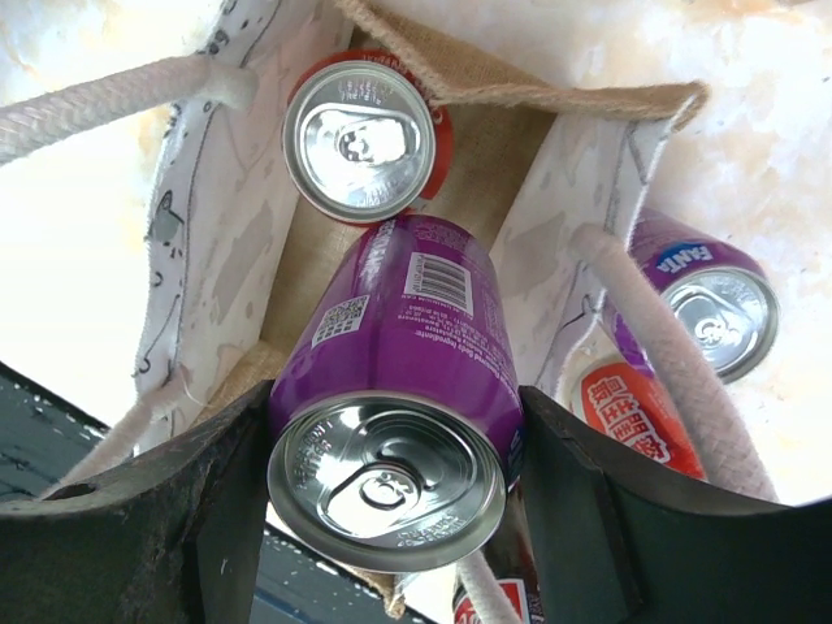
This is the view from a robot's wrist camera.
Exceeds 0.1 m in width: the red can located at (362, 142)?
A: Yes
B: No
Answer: B: No
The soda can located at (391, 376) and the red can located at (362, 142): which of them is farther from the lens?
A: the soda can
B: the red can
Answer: B: the red can
